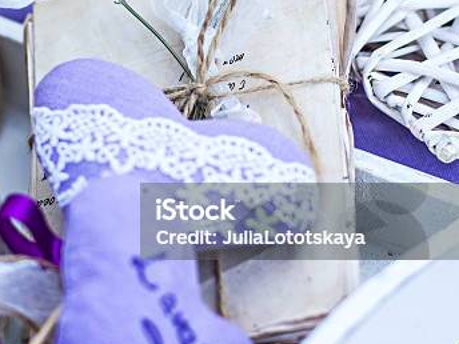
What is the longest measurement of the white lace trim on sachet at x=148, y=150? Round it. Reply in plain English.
The length of the white lace trim on sachet at x=148, y=150 is about 11 centimeters.
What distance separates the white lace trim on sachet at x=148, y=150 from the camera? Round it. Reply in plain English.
From the lens, the white lace trim on sachet at x=148, y=150 is about 58 centimeters away.
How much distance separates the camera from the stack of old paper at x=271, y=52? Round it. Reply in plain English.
In this image, the depth of the stack of old paper at x=271, y=52 is roughly 66 centimeters.
